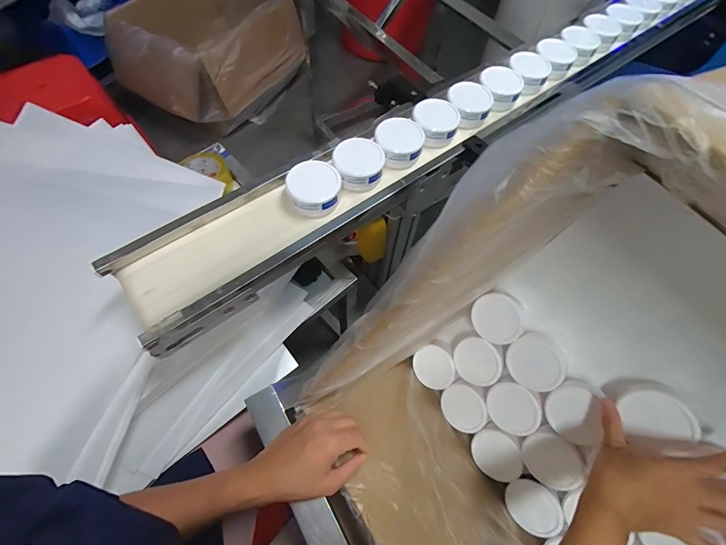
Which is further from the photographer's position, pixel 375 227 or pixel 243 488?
pixel 375 227

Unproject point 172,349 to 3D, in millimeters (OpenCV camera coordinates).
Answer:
(-236, 96, 426)

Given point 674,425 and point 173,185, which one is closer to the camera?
point 674,425

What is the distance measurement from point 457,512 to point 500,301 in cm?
28.8

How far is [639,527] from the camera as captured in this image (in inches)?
13.28

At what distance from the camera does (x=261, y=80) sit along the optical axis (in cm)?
132.0

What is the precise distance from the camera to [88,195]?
669 millimetres

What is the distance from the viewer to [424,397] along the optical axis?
568 mm

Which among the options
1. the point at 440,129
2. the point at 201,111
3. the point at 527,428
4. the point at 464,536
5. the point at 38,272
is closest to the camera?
the point at 464,536

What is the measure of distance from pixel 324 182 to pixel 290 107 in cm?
120.0

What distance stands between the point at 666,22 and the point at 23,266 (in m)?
1.413

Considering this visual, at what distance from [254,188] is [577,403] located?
524 millimetres

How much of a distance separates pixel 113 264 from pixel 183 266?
0.261ft

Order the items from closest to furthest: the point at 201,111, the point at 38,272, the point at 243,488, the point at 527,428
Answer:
the point at 243,488 < the point at 527,428 < the point at 38,272 < the point at 201,111

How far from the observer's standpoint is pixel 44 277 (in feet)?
2.155

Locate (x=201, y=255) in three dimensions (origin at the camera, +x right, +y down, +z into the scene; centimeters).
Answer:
(-21.5, -2.2, 45.9)

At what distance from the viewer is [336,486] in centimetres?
37.7

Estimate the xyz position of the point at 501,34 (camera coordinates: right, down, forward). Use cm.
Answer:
(47.0, -81.1, 116.9)

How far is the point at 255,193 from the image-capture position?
489 mm

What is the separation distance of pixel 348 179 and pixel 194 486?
40.9 centimetres

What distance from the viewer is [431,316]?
422 mm

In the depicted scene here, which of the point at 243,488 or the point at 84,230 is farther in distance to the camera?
the point at 84,230

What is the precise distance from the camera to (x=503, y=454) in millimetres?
509
